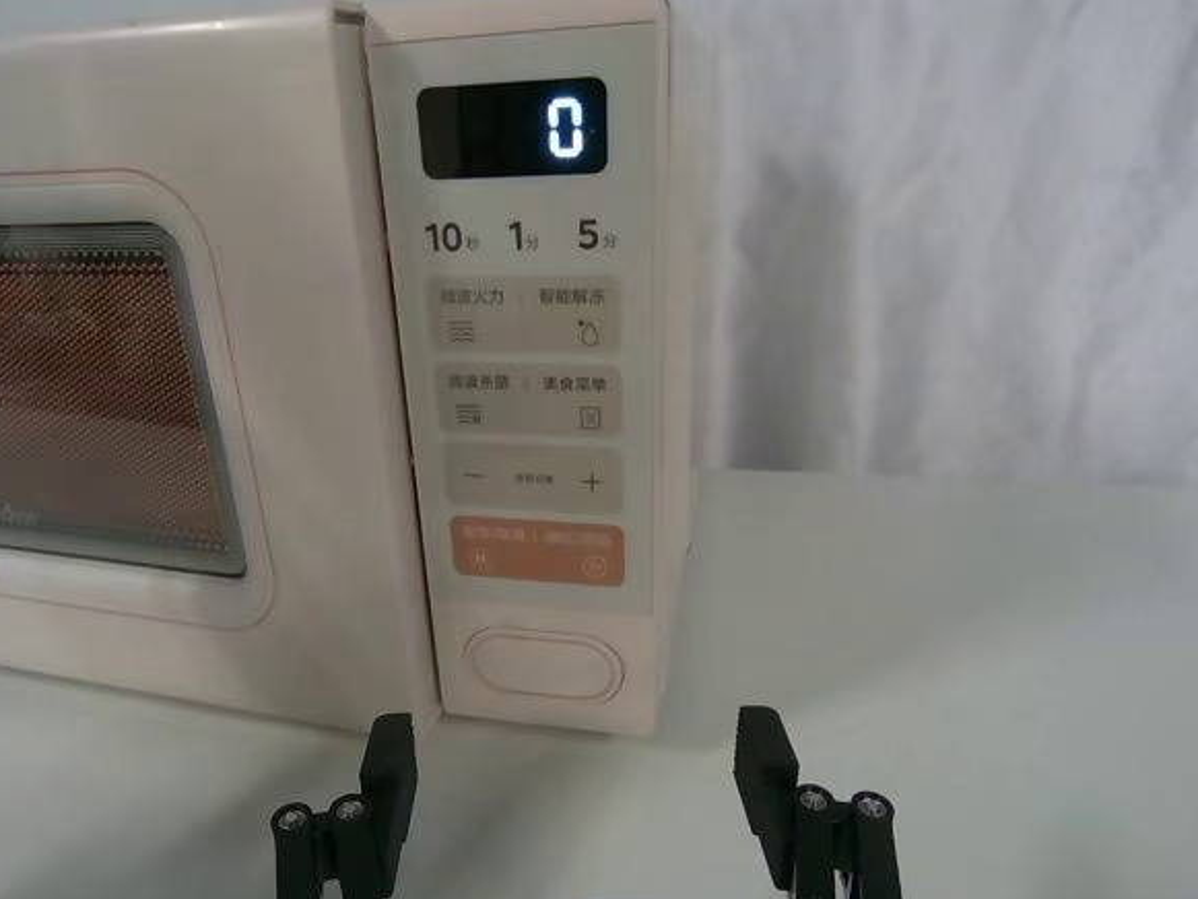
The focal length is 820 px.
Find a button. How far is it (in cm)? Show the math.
Location: (535, 664)
Edges: (468, 656), (621, 672)
Apparent span = sqrt((621 - 468)**2 + (672 - 656)**2) = 154 px
True span ~ 5.6 cm
Distance = focal length * true span / apparent span = 820 * 5.6 / 154 = 29.8 cm
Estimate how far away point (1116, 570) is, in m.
0.41
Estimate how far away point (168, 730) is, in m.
0.33
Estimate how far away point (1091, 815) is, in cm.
27.1
